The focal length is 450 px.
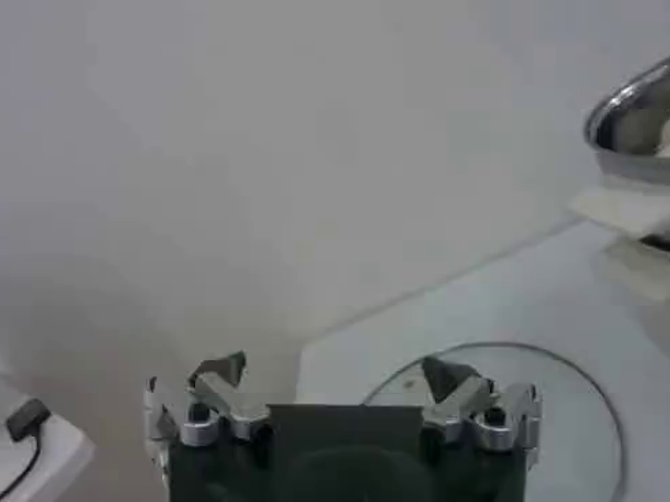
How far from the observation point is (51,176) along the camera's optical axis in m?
0.68

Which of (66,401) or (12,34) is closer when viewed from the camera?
(12,34)

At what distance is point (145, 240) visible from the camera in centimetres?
71.7

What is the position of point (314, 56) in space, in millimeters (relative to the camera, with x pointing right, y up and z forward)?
(-28, 260, 600)

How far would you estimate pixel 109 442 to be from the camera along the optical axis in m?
0.91

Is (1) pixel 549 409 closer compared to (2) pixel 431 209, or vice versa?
(1) pixel 549 409

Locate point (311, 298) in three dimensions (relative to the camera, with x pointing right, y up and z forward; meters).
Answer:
(-0.039, -0.078, 0.750)

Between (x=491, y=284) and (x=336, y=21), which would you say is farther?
(x=491, y=284)

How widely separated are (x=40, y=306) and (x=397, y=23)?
2.447 ft

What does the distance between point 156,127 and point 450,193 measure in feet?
1.45

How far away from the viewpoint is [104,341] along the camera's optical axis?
2.625ft

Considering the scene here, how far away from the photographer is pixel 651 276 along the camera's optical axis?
0.34 meters

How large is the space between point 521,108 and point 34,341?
0.91 meters

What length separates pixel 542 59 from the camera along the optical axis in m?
0.60

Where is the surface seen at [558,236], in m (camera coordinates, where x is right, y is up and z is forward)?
(0.329, 0.021, 0.677)

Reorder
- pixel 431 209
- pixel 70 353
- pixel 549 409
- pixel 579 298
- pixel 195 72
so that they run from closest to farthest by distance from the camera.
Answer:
pixel 549 409, pixel 579 298, pixel 195 72, pixel 431 209, pixel 70 353

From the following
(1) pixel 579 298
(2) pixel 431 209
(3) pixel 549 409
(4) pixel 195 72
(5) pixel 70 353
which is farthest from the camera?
(5) pixel 70 353

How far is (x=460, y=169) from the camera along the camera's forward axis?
658 mm

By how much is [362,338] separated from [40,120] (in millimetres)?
586

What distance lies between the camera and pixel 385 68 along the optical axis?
605 mm

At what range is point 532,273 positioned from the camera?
2.082 feet

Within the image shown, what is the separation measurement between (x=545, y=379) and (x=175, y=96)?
0.59 meters

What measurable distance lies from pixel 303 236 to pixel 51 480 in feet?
1.47
